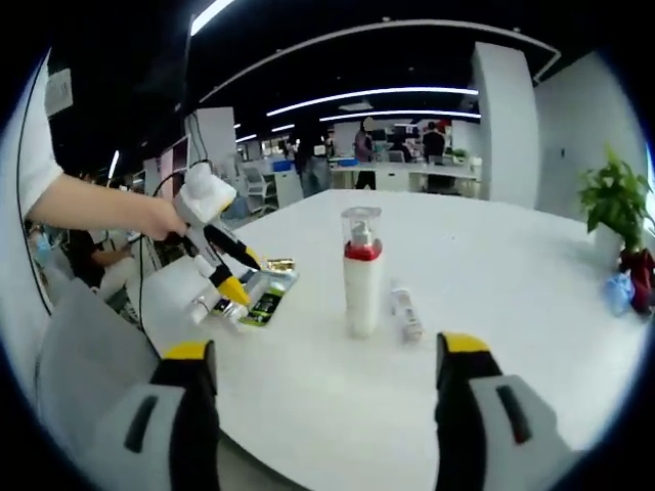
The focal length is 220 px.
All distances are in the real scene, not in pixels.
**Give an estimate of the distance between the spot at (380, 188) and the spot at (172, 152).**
2.155 metres

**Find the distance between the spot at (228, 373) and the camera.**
0.217 metres

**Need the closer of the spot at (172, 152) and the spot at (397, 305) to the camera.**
the spot at (397, 305)

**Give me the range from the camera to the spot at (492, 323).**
0.232 metres

